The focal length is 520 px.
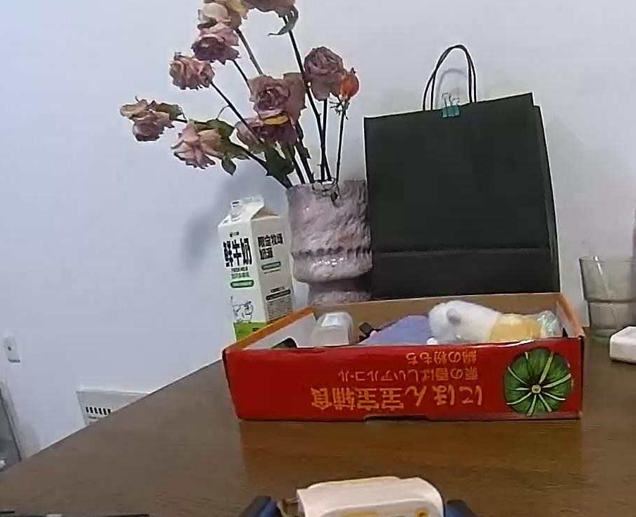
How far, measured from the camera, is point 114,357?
124.5 centimetres

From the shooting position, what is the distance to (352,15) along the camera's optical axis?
830 millimetres

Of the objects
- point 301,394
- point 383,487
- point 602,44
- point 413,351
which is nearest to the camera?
point 383,487

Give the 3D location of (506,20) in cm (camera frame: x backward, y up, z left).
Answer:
(-71.0, 37.9, -26.9)

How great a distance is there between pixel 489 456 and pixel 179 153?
0.583 m

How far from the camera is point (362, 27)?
82.5 cm

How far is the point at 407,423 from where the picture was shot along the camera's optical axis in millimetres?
427

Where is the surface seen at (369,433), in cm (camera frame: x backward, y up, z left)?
(-42.1, -14.6, -4.3)

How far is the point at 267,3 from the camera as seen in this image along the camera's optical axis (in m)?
0.590

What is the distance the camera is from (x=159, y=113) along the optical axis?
80.2cm

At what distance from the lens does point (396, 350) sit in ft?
1.400

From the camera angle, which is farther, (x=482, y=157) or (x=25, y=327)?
(x=25, y=327)

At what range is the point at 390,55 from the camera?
807 mm

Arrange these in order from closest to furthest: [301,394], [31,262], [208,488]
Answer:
[208,488]
[301,394]
[31,262]

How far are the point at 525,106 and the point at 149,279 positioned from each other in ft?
2.817

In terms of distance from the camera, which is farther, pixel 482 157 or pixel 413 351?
pixel 482 157

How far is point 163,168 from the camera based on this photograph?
108.6 centimetres

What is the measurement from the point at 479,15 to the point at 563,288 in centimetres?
44.1

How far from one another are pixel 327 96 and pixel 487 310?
0.374 metres

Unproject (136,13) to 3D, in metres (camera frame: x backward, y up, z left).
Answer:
(-1.094, 0.600, 0.426)

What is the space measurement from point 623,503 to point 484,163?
0.485m

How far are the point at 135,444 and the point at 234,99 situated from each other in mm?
688
